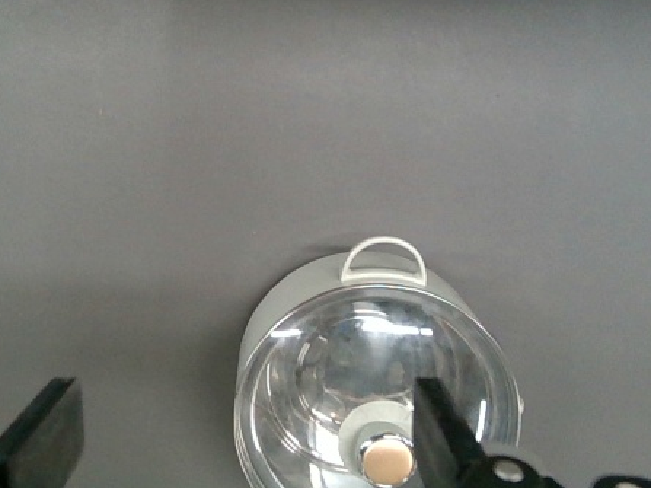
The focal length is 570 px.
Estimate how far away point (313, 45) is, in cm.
56.8
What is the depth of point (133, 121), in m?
0.576
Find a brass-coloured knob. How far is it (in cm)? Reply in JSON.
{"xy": [389, 465], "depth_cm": 40.6}
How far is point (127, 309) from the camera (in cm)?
59.7
